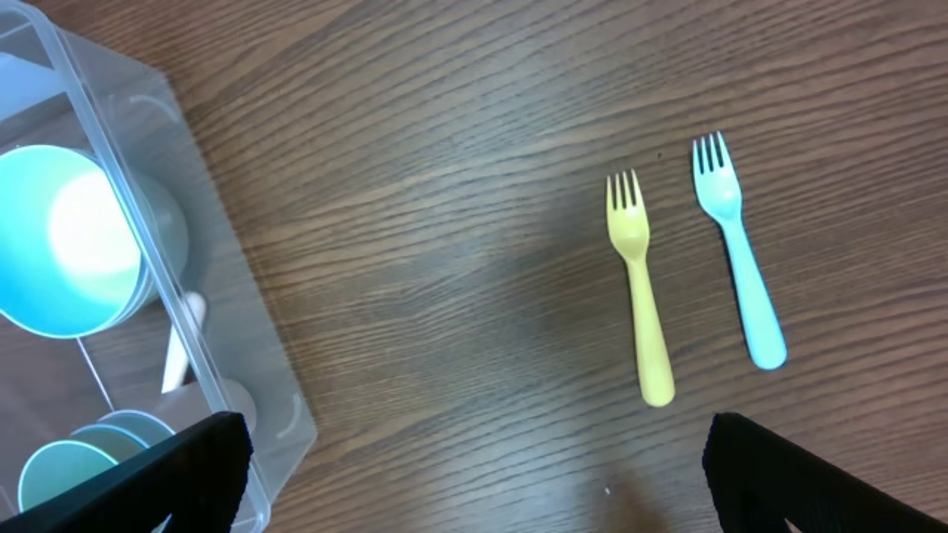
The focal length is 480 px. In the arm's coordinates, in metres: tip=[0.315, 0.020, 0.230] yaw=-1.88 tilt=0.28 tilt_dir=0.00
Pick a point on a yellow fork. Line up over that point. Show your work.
Yellow fork: at (627, 216)
Where the gripper would land: (502, 261)
Error right in the picture ≈ 0.080 m
Error up in the picture ≈ 0.032 m
Picture right, in the arm's axes = (cos(yaw), sin(yaw)) = (cos(-1.88), sin(-1.88)) = (-0.304, -0.953)
Picture up, in the arm's axes = (-sin(yaw), cos(yaw)) = (0.953, -0.304)
Move = error right × picture right + error up × picture up = 0.080 × (-0.304, -0.953) + 0.032 × (0.953, -0.304) = (0.006, -0.086) m
New position = tip + move = (0.315, 0.020) + (0.006, -0.086) = (0.321, -0.066) m
Distance to move = √(0.006² + (-0.086)²) = 0.086 m
Lined up to begin with (within 0.02 m)? 0.086 ≥ 0.02, so no
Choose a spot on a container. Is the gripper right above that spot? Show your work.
Container: at (86, 101)
Where the gripper would land: (502, 261)
Error right in the picture ≈ -0.212 m
Error up in the picture ≈ 0.092 m
Picture right, in the arm's axes = (cos(yaw), sin(yaw)) = (cos(-1.88), sin(-1.88)) = (-0.304, -0.953)
Picture up, in the arm's axes = (-sin(yaw), cos(yaw)) = (0.953, -0.304)
Move = error right × picture right + error up × picture up = -0.212 × (-0.304, -0.953) + 0.092 × (0.953, -0.304) = (0.152, 0.174) m
New position = tip + move = (0.315, 0.020) + (0.152, 0.174) = (0.467, 0.194) m
Distance to move = √(0.152² + 0.174²) = 0.231 m
Lined up (within 0.02 m)? 0.231 ≥ 0.02, so no
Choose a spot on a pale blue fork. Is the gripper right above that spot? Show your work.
Pale blue fork: at (716, 176)
Where the gripper would land: (502, 261)
Error right in the picture ≈ 0.133 m
Error up in the picture ≈ 0.058 m
Picture right, in the arm's axes = (cos(yaw), sin(yaw)) = (cos(-1.88), sin(-1.88)) = (-0.304, -0.953)
Picture up, in the arm's axes = (-sin(yaw), cos(yaw)) = (0.953, -0.304)
Move = error right × picture right + error up × picture up = 0.133 × (-0.304, -0.953) + 0.058 × (0.953, -0.304) = (0.015, -0.144) m
New position = tip + move = (0.315, 0.020) + (0.015, -0.144) = (0.330, -0.124) m
Distance to move = √(0.015² + (-0.144)²) = 0.145 m
Lined up (within 0.02 m)? 0.145 ≥ 0.02, so no
